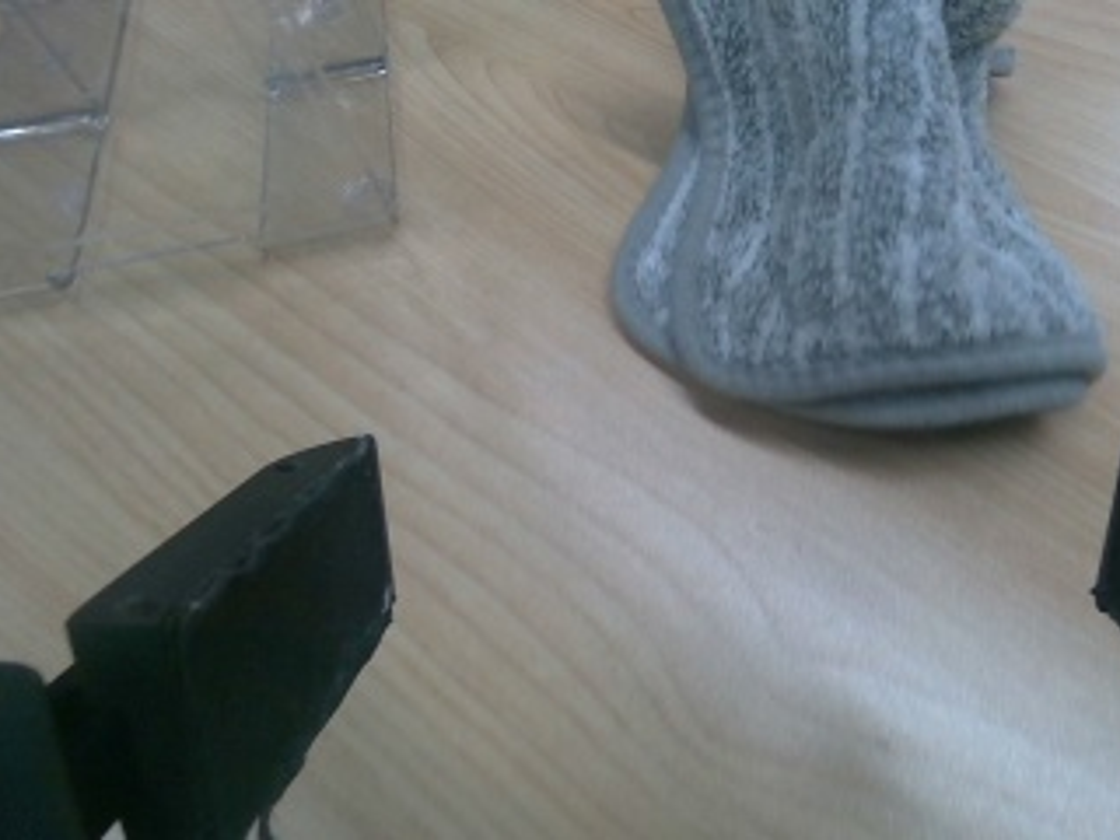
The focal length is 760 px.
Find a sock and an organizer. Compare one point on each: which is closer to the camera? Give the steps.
Sock: pixel (862, 225), depth ≈ 17.0 cm
Organizer: pixel (159, 141), depth ≈ 25.4 cm
Depths: 17.0 < 25.4
Answer: sock
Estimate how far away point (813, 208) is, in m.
0.178
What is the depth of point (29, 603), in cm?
18.0
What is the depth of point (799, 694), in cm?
16.4
